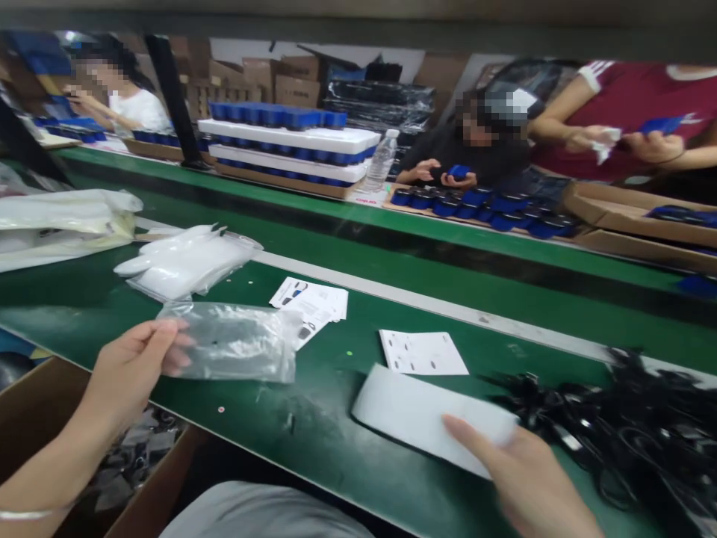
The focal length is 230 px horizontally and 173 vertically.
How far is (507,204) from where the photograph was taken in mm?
732

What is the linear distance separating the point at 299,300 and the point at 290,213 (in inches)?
28.02

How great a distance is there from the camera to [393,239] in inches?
44.52

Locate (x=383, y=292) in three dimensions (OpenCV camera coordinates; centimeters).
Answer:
(4.0, 5.5, 43.5)

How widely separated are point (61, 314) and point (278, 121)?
2.531 ft

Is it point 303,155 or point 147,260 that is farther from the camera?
point 303,155

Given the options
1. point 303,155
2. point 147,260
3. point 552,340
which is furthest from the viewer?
point 303,155

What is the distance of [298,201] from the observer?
72.3cm

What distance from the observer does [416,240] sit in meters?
1.18

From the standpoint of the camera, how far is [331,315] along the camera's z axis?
355mm

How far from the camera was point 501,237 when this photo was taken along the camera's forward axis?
29.71 inches

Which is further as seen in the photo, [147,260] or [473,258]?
[473,258]

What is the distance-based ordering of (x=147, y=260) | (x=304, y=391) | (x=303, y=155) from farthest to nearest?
(x=303, y=155) → (x=147, y=260) → (x=304, y=391)

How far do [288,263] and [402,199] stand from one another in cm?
50.4

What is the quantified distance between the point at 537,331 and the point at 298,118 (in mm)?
841

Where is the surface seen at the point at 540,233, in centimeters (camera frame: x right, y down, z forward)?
(49.8, -13.2, 78.9)

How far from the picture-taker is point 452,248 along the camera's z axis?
4.198 ft

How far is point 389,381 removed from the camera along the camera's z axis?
0.26 metres

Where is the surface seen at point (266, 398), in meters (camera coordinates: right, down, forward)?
(-0.108, 0.201, 0.257)

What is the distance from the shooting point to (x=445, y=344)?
0.37 meters

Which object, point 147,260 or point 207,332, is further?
point 147,260

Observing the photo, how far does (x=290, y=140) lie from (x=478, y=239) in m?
0.63

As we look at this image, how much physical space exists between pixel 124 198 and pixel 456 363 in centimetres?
71.6
